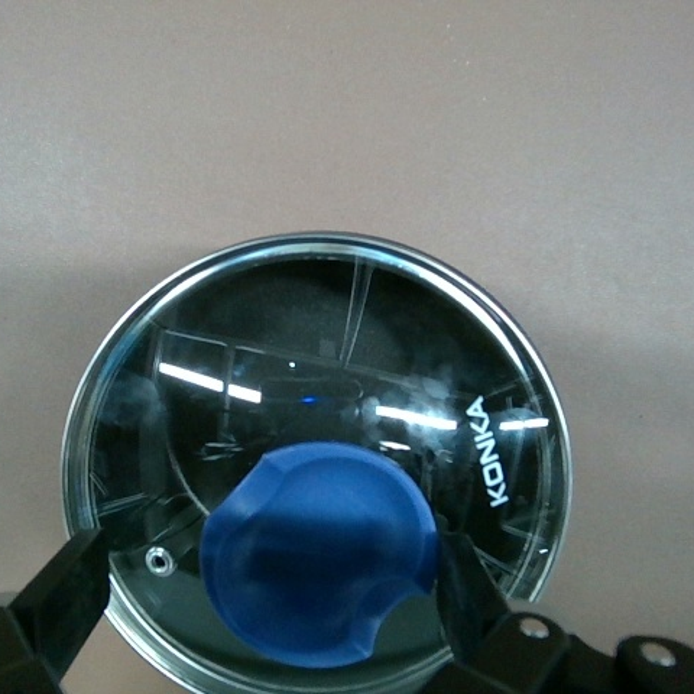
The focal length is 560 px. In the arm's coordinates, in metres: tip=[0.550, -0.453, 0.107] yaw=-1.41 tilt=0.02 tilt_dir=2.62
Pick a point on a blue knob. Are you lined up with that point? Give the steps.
Blue knob: at (320, 554)
Spot straight below the gripper: (274, 565)
Offset right in the picture: about 0.013 m
Offset up in the picture: about 0.014 m
Picture right, in the arm's axes = (cos(yaw), sin(yaw)) = (cos(-1.41), sin(-1.41)) = (0.160, -0.987)
Picture up, in the arm's axes = (-sin(yaw), cos(yaw)) = (0.987, 0.160)
Move = offset right * picture right + offset up * picture up = 0.013 * (0.160, -0.987) + 0.014 * (0.987, 0.160) = (0.016, -0.011) m
New position = tip + move = (0.550, -0.453) + (0.016, -0.011) = (0.566, -0.464) m
Length of the move = sqrt(0.016^2 + (-0.011)^2) = 0.019 m
Lined up (within 0.02 m)? 0.019 < 0.02, so yes
